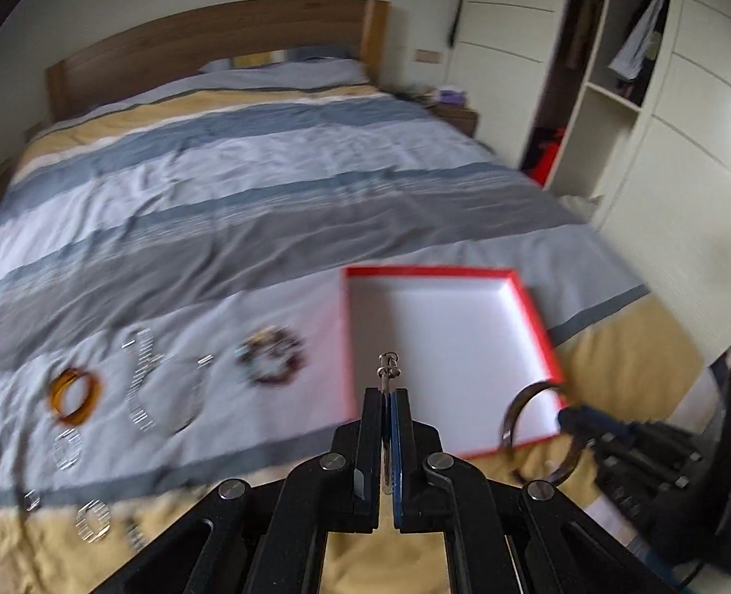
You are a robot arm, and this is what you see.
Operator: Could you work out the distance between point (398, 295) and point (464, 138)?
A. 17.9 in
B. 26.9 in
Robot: B
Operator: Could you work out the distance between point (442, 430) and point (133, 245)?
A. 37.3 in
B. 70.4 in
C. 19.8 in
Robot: C
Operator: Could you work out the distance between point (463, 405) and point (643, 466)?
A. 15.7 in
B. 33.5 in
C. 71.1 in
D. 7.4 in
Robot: D
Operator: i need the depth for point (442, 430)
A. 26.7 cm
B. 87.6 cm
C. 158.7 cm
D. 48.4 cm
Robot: A
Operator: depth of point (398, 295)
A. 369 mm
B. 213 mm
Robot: A
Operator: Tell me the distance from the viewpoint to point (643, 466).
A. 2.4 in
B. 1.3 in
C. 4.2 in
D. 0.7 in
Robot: C
